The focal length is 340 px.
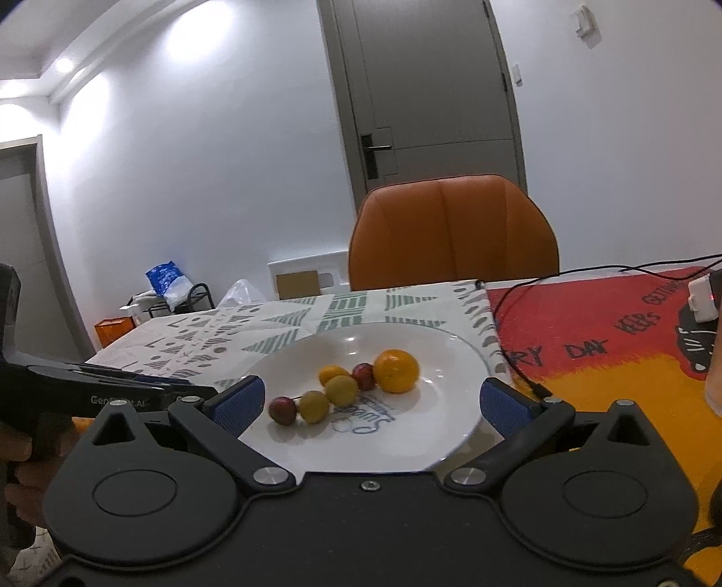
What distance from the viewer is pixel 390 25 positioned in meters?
1.294

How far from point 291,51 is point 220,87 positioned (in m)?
0.447

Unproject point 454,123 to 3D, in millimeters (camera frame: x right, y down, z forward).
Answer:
(406, -846, 1449)

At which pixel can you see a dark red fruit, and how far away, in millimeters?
(282,410), 248 millimeters

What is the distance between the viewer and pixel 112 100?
1.508m

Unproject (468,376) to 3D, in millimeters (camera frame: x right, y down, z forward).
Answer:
(73, 59, 241)

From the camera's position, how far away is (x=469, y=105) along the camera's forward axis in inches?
55.37

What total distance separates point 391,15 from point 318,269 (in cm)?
143.4

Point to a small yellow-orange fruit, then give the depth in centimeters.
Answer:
(332, 373), 29.0 centimeters

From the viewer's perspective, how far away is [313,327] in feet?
1.419

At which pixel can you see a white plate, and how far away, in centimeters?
(451, 398), 24.1 centimeters

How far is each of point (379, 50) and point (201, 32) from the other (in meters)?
1.109

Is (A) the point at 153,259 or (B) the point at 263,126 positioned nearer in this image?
(B) the point at 263,126

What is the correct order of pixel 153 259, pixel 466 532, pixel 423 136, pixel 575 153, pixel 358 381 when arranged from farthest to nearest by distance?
pixel 153 259 > pixel 423 136 > pixel 575 153 > pixel 358 381 > pixel 466 532

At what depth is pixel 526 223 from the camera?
68.1 cm

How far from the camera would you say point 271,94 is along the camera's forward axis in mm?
1484

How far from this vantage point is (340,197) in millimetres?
1651

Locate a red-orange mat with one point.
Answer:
(608, 361)

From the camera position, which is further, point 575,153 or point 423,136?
point 423,136

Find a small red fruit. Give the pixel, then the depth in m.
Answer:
(363, 375), 0.279 m

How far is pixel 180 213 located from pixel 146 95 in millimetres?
873

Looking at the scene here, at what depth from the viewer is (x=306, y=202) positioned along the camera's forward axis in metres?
1.681
